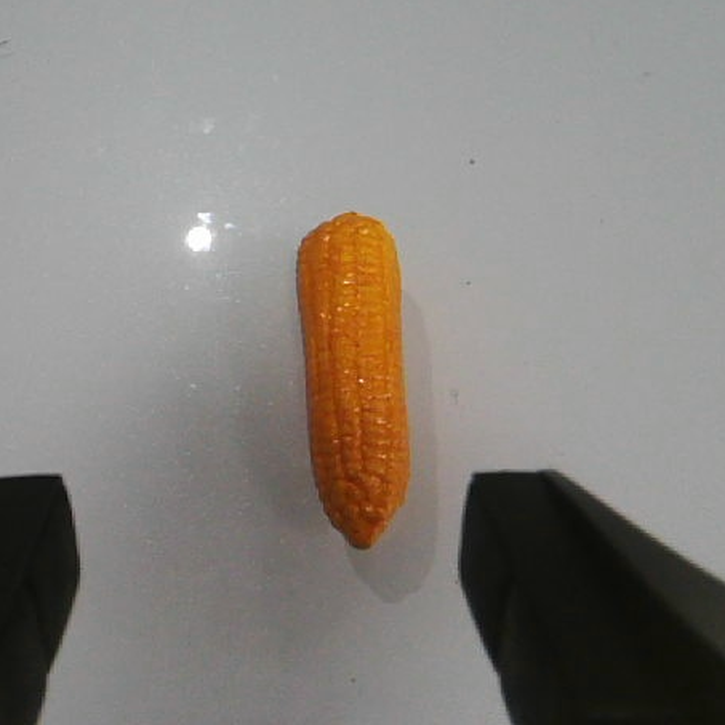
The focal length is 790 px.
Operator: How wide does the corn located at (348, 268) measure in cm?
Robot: 3.7
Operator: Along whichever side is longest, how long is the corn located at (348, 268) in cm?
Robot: 13.4
